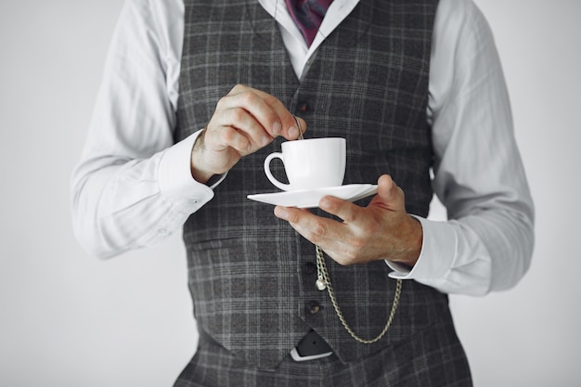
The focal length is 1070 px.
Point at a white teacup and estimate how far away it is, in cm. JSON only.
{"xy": [310, 163], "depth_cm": 128.9}
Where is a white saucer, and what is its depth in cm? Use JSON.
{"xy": [316, 195], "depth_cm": 122.4}
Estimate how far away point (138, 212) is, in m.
1.467
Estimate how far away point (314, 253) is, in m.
1.499
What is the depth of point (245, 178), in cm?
150.4
